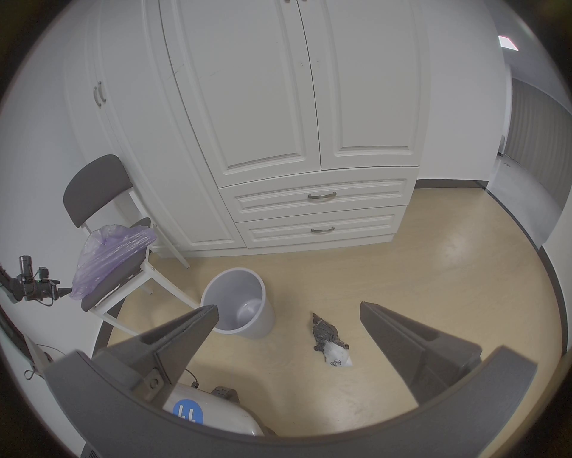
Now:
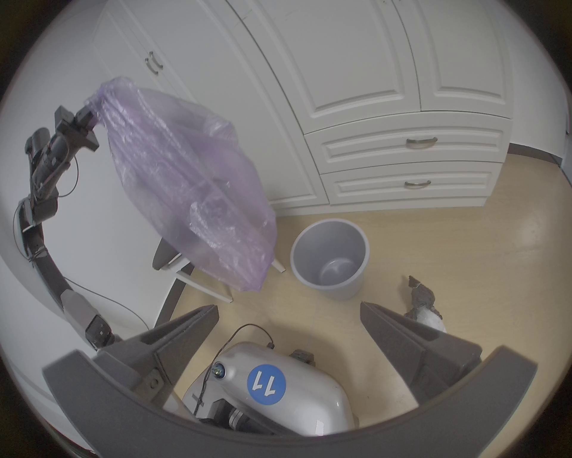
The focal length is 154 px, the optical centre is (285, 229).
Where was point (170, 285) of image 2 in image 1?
[98, 327]
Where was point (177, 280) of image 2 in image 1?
[104, 322]
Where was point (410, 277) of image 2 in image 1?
[314, 315]
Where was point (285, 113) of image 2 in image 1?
[201, 168]
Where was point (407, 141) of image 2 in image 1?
[309, 197]
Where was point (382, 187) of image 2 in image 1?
[291, 233]
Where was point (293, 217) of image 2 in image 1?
[216, 258]
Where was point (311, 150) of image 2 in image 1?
[225, 202]
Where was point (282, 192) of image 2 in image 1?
[203, 235]
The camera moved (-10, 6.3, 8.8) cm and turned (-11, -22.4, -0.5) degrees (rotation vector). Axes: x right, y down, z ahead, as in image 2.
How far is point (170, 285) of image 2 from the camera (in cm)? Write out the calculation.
In image 1: (98, 327)
Lens distortion: too large to triangulate
Depth by eye ~ 92.8 cm
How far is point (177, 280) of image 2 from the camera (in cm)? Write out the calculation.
In image 1: (104, 322)
Lens distortion: too large to triangulate
Depth by eye ~ 97.5 cm
